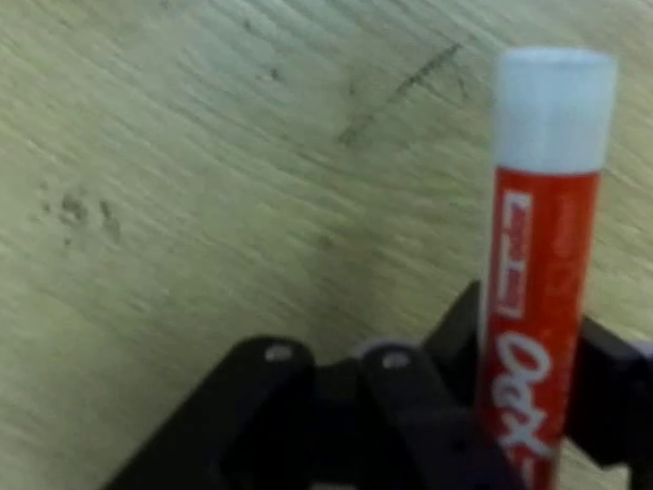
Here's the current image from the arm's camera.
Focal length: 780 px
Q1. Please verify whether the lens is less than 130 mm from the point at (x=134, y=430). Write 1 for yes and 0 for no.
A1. 0

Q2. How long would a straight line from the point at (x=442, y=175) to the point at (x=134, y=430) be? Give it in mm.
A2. ~115 mm

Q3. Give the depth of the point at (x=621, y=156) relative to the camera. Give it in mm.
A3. ~223 mm

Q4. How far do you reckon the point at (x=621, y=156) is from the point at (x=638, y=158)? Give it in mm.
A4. ~5 mm

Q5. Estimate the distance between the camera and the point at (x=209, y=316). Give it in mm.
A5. ~224 mm

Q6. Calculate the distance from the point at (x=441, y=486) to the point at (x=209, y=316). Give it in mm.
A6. ~141 mm

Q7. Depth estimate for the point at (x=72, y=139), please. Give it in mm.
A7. ~217 mm

